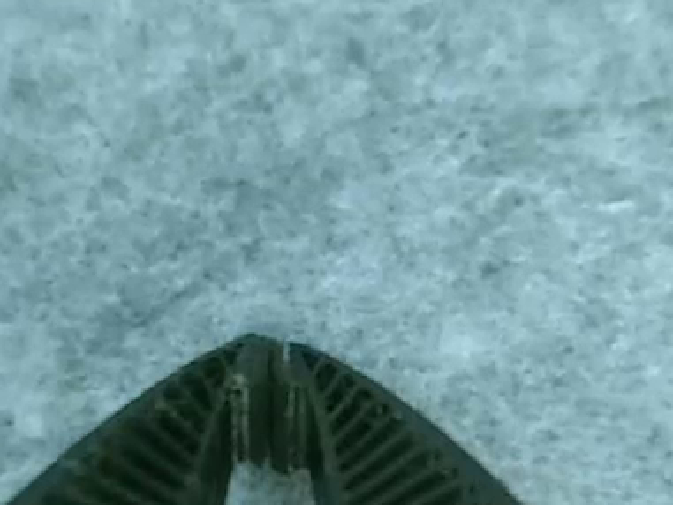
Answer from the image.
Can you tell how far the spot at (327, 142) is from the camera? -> around 10.5cm
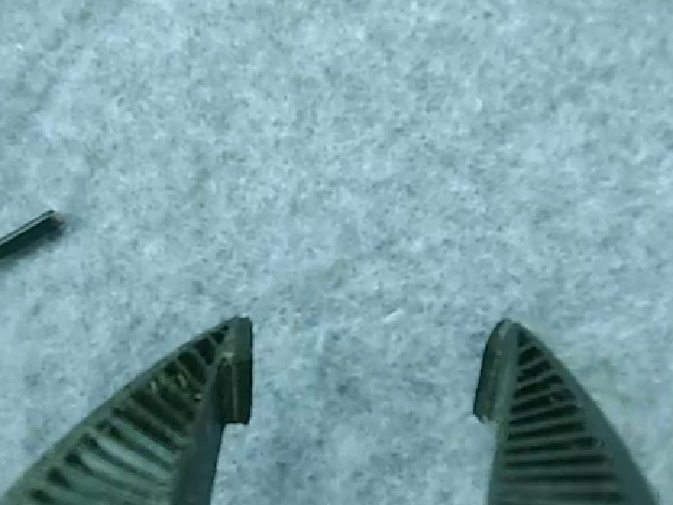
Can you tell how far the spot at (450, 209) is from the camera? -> around 12.9cm
